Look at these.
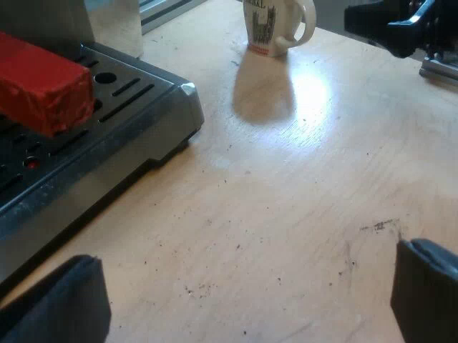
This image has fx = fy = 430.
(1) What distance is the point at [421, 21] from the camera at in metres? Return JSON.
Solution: {"result_m": 0.340}
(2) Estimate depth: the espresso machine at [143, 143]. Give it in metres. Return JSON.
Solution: {"result_m": 0.338}
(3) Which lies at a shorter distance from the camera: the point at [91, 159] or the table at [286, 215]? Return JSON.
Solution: {"result": "point at [91, 159]"}
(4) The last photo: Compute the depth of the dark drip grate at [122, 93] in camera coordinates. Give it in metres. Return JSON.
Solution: {"result_m": 0.359}
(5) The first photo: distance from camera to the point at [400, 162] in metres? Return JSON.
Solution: {"result_m": 0.405}
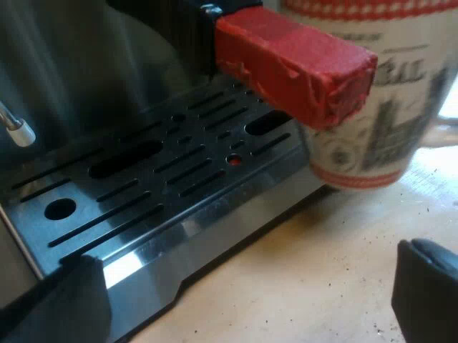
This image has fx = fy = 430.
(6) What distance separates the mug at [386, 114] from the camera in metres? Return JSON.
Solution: {"result_m": 0.204}
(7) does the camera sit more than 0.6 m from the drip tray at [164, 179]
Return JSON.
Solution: {"result": false}
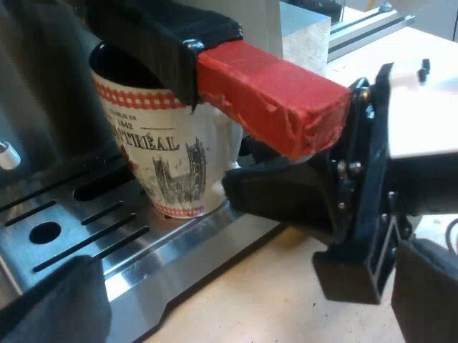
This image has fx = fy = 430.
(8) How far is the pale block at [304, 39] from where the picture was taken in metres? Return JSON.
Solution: {"result_m": 0.435}
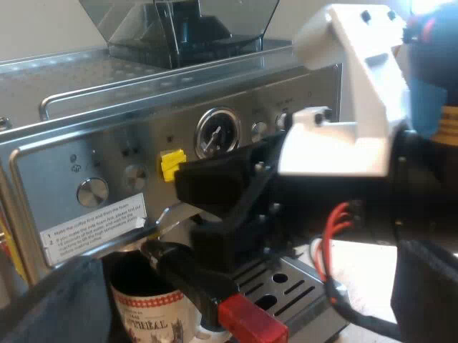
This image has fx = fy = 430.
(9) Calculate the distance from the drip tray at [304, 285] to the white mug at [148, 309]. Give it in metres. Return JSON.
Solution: {"result_m": 0.204}
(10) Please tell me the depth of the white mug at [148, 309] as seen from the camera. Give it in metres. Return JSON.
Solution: {"result_m": 0.363}
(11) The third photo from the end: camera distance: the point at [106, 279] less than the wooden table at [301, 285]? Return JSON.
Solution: {"result": true}
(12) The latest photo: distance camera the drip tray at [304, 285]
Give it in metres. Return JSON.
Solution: {"result_m": 0.499}
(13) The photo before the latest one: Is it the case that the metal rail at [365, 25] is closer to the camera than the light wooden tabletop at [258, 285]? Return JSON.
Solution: {"result": false}
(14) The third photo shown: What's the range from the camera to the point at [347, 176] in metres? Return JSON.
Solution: {"result_m": 0.164}
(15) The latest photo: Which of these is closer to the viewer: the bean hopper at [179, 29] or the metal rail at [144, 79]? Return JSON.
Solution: {"result": "metal rail"}
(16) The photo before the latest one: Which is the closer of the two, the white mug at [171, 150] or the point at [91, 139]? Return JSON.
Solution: {"result": "white mug at [171, 150]"}
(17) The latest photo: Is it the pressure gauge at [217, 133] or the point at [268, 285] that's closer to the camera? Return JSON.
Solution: {"result": "pressure gauge at [217, 133]"}
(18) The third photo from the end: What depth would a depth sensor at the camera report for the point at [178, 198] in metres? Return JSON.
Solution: {"result_m": 0.262}
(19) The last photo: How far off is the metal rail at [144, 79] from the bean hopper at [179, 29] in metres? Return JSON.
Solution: {"result_m": 0.103}
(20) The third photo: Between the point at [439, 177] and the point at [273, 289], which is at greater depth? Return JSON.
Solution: {"result": "point at [273, 289]"}
